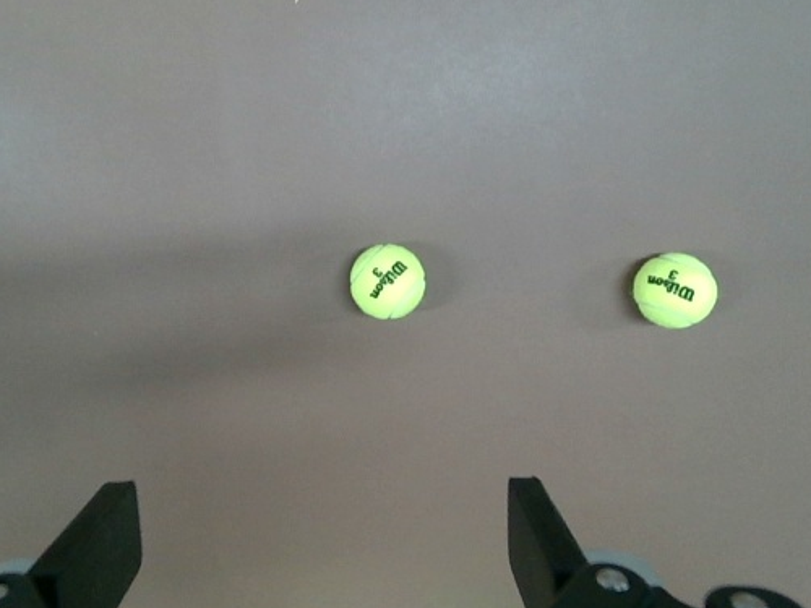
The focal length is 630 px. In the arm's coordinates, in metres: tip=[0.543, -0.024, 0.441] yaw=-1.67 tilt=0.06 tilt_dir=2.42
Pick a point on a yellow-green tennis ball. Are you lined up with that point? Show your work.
Yellow-green tennis ball: at (388, 279)
Going straight down, the gripper lands at: (365, 252)
Gap right in the image ≈ 0.020 m
Gap up in the image ≈ -0.020 m
Image right, in the arm's axes = (cos(yaw), sin(yaw)) = (cos(-1.67), sin(-1.67)) = (-0.099, -0.995)
Image up, in the arm's axes = (-sin(yaw), cos(yaw)) = (0.995, -0.099)
Move = gap right × image right + gap up × image up = 0.020 × (-0.099, -0.995) + (-0.020) × (0.995, -0.099) = (-0.022, -0.018) m
Target = tip + move = (0.543, -0.024) + (-0.022, -0.018) = (0.521, -0.042) m
Distance to move = √((-0.022)² + (-0.018)²) = 0.028 m
Lined up (within 0.02 m)? 0.028 ≥ 0.02, so no
